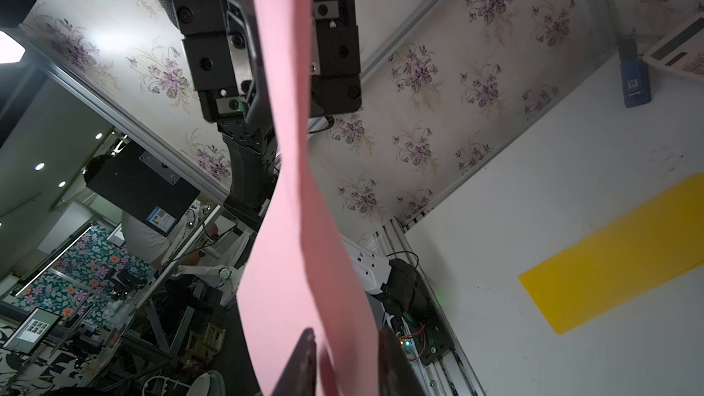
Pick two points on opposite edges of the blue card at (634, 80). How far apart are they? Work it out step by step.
Real size ≈ 9.3 cm
Endpoints: (632, 59), (638, 105)
Size in the image = √((638 - 632)² + (105 - 59)²) = 46 px
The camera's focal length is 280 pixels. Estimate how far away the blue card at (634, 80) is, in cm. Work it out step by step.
Distance = focal length × real size / size in the image = 280 × 9.3 / 46 = 56.6 cm
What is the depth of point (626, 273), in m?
0.423
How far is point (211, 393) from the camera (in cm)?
132.1
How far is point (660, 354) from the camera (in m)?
0.354
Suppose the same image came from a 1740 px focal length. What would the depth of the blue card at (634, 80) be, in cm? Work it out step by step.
Distance = focal length × real size / size in the image = 1740 × 9.3 / 46 = 351.8 cm
